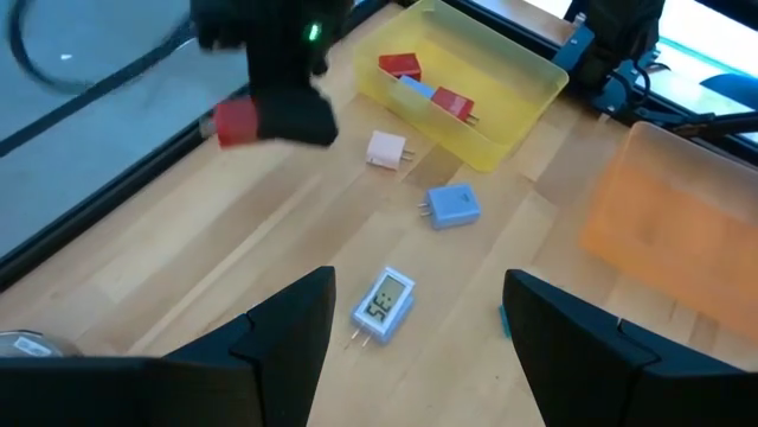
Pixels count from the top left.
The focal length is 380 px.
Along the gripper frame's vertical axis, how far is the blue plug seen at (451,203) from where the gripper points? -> Down 0.085 meters.
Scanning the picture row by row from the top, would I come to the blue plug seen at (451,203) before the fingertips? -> Yes.
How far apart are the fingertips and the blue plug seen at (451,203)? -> 0.358 meters.
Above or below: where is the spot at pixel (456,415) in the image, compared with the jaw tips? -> Below.
